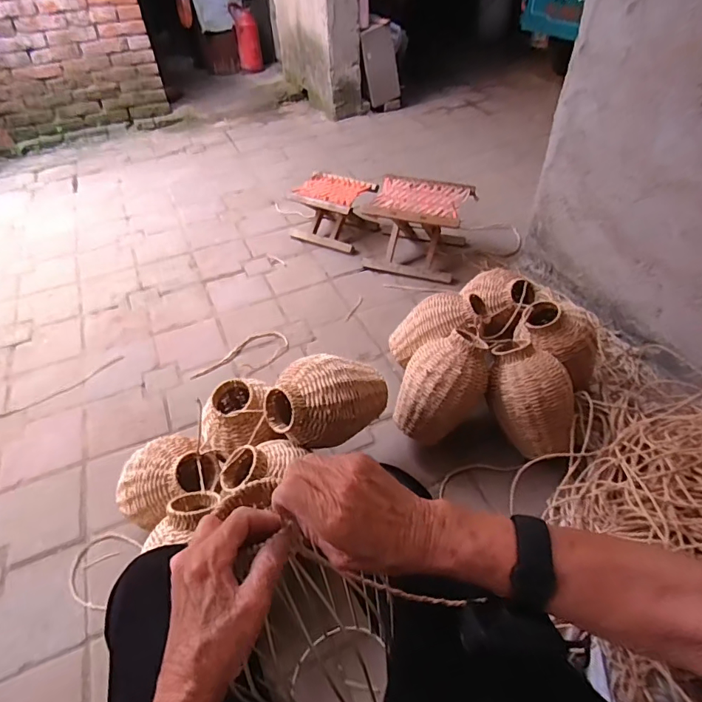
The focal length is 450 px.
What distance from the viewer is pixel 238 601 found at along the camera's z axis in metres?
0.298

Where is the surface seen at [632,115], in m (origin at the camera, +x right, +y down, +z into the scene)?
(0.694, -0.581, 1.120)

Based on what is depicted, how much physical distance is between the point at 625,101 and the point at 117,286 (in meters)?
1.648

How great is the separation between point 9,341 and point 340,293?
107.7 cm

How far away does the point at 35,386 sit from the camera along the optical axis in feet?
4.277

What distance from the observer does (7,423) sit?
120.5cm

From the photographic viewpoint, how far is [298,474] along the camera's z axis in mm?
330

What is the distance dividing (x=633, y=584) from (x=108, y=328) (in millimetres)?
1546

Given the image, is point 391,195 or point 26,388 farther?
point 391,195

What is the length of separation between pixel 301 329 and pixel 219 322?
0.914ft

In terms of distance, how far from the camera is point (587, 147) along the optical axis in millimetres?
1250

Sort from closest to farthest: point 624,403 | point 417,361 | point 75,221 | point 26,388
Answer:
point 417,361 < point 624,403 < point 26,388 < point 75,221

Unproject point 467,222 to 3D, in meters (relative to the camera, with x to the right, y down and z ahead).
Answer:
(0.483, -0.536, 1.877)

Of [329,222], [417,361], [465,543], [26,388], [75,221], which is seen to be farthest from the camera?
[75,221]

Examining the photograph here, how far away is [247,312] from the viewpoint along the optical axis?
58.72 inches

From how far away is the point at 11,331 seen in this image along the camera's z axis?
1.464 metres

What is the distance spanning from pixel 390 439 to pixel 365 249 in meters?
0.933

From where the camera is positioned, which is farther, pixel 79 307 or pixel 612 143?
pixel 79 307

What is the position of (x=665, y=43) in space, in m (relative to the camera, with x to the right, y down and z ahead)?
(0.687, -0.671, 0.992)

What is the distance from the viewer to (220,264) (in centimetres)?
172.4

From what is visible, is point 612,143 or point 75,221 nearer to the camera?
point 612,143

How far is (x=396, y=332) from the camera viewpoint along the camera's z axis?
47.51 inches

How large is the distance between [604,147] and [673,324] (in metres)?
0.509
